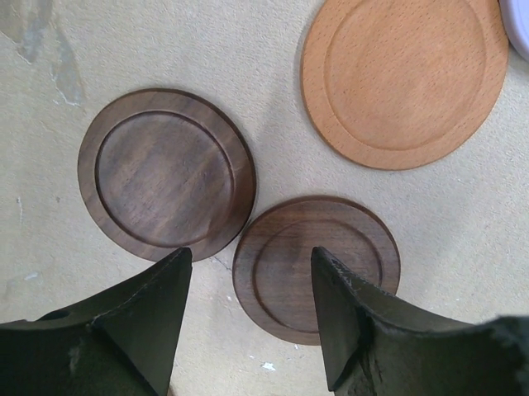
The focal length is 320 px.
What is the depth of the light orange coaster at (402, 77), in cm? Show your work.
Actual span ≈ 9.0 cm
Edges: (302, 84), (502, 84)
Span in the image = 502 − 302 = 200 px
Depth = focal length × actual span ÷ span in the image = 320 × 9.0 ÷ 200 = 14.4 cm
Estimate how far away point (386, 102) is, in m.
0.147
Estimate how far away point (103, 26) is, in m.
0.146
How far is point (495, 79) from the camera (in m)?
0.142
